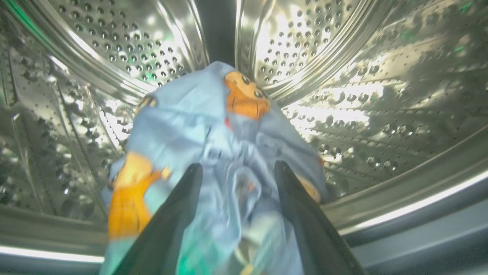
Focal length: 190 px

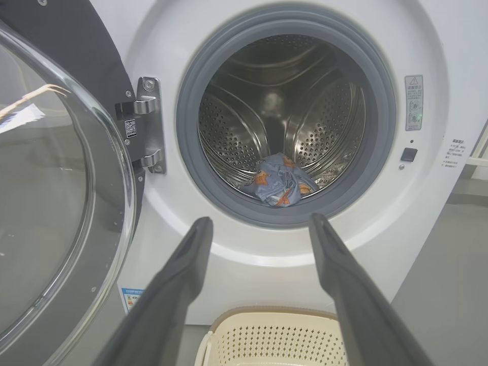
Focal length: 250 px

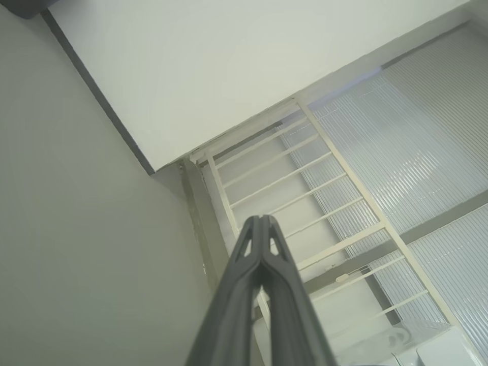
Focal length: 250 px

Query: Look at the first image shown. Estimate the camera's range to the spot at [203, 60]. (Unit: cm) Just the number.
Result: 26.6
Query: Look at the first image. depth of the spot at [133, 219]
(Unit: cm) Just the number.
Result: 9.5
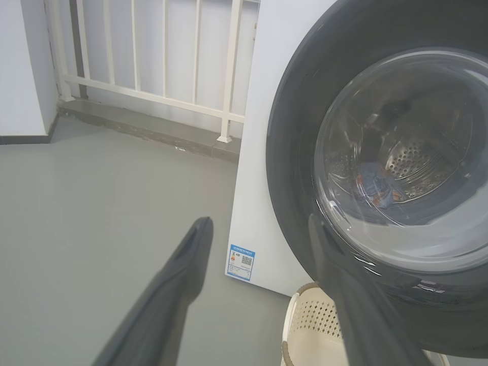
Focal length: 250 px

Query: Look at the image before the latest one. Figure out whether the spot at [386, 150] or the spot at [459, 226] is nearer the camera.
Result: spot at [459, 226]
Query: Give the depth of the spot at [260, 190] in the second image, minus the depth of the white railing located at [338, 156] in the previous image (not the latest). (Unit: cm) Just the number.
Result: -99.7
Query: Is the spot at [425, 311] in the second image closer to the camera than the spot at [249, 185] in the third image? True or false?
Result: true
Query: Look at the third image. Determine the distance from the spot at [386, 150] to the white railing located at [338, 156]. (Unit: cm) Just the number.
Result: 36.2
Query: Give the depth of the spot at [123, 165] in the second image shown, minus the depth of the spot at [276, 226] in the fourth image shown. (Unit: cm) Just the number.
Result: -34.5
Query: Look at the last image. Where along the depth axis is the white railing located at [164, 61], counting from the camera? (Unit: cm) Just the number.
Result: 133.9
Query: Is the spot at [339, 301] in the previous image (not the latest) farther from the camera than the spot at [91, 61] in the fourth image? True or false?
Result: false
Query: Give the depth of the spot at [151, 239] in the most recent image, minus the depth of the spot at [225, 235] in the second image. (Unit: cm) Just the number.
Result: 34.9
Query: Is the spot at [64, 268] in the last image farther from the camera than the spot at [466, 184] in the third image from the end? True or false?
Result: false
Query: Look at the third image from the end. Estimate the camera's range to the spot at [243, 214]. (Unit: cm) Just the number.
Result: 44.3
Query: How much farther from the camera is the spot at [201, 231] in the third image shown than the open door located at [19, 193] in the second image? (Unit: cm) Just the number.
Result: 134.8
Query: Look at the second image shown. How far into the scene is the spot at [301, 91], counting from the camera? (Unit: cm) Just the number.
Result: 67.2
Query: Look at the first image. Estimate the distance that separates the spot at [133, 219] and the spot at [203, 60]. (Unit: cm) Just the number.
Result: 23.6
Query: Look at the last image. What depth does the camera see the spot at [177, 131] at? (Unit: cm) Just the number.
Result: 147.6
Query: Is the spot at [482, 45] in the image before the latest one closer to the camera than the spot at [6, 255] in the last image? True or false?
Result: false
